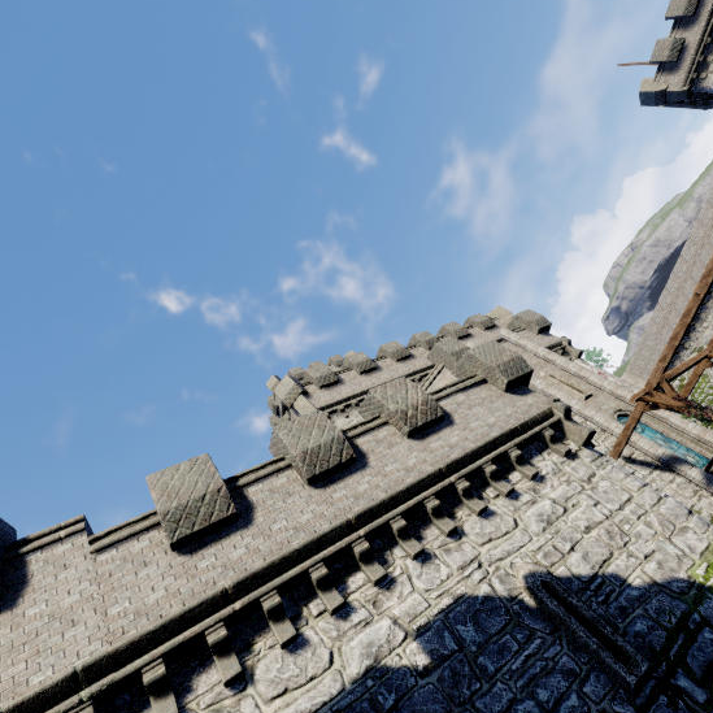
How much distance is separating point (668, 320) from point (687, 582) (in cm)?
3802

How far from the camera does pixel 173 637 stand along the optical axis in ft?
22.4

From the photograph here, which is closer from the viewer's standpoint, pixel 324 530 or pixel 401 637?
pixel 401 637

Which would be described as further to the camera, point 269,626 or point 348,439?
point 348,439

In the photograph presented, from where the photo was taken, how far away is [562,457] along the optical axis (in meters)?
11.2

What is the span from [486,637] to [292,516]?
435 centimetres

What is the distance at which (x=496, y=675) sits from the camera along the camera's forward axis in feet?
22.2

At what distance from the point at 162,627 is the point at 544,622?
22.4 feet

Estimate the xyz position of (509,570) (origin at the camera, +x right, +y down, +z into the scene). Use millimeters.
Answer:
(3193, 4479, 8375)

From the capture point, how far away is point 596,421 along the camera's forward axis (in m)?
18.5

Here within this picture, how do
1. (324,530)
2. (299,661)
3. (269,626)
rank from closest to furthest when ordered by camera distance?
(299,661) → (269,626) → (324,530)

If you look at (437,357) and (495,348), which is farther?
(437,357)

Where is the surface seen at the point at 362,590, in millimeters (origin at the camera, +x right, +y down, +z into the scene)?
(135, 4615, 7947)

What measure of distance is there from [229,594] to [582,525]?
308 inches

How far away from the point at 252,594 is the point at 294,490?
94.5 inches

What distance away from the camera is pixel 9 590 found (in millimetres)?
7275

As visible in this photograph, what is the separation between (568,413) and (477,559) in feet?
19.1

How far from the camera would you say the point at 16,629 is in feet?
22.1

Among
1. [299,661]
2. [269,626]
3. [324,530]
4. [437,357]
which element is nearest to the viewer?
[299,661]

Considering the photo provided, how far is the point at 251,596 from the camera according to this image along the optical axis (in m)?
7.37

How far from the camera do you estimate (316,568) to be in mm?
7917

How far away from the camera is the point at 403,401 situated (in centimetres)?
1151

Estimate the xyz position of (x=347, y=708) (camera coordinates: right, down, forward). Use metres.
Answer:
(-0.14, 5.59, 6.32)
